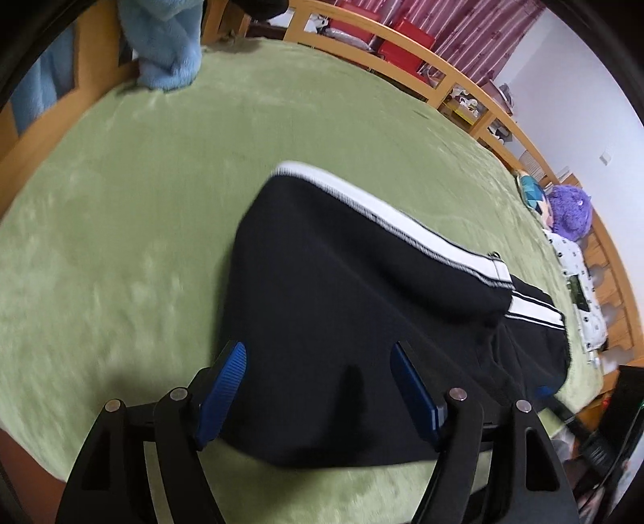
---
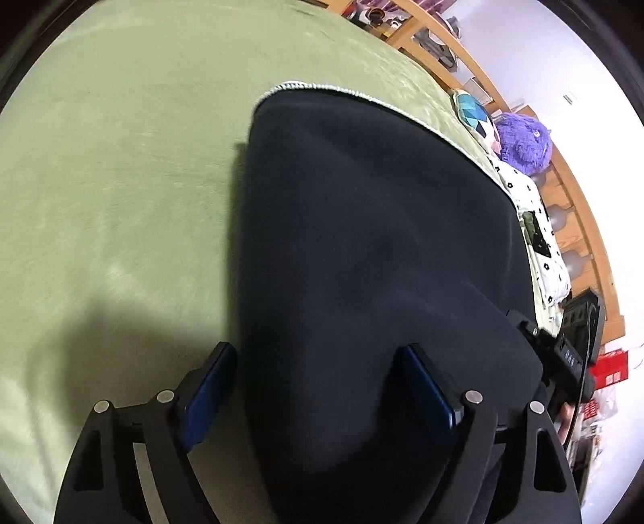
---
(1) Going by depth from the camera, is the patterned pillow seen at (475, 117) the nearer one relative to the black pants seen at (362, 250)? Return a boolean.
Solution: False
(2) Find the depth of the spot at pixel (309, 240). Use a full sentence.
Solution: The distance between the camera and the spot at pixel (309, 240) comes out to 100 mm.
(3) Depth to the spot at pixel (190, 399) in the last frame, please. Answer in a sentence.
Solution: The range from the camera to the spot at pixel (190, 399) in the last frame is 64 mm.
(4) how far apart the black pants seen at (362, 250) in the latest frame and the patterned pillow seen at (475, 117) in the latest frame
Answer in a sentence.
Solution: As the crow flies, the black pants seen at (362, 250) in the latest frame to the patterned pillow seen at (475, 117) in the latest frame is 1050 mm.
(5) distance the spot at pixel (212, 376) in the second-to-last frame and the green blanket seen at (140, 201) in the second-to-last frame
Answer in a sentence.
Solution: Measured point to point, the spot at pixel (212, 376) in the second-to-last frame and the green blanket seen at (140, 201) in the second-to-last frame are 200 mm apart.
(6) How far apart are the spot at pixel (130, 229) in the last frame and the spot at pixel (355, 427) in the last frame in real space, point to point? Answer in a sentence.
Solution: The estimated distance from the spot at pixel (355, 427) in the last frame to the spot at pixel (130, 229) in the last frame is 132 mm.
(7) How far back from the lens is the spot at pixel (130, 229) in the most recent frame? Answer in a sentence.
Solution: The range from the camera to the spot at pixel (130, 229) in the most recent frame is 91 mm.
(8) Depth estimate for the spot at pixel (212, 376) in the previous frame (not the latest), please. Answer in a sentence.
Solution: The range from the camera to the spot at pixel (212, 376) in the previous frame (not the latest) is 81 mm.
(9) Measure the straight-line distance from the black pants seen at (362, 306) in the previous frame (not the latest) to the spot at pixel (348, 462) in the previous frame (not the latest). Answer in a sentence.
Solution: Going straight from the black pants seen at (362, 306) in the previous frame (not the latest) to the spot at pixel (348, 462) in the previous frame (not the latest) covers 116 mm.
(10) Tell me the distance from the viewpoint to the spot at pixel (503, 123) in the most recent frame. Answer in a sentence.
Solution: Relative to the camera, the spot at pixel (503, 123) in the most recent frame sits at a depth of 807 mm.
